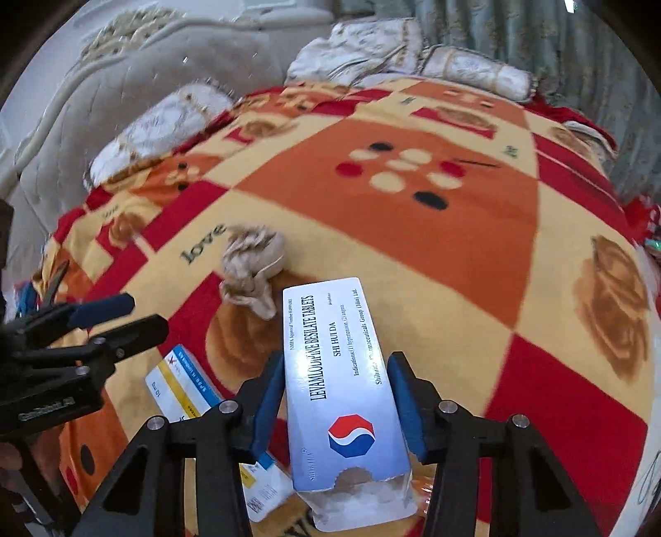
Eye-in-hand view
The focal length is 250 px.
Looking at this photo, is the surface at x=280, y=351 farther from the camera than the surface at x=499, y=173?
No.
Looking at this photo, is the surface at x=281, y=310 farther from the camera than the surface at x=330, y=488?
Yes.
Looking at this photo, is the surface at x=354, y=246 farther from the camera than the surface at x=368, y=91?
No.
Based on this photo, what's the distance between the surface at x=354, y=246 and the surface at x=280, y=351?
That's roughly 11.9 centimetres.
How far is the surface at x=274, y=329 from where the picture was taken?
It's about 17.6 centimetres away.
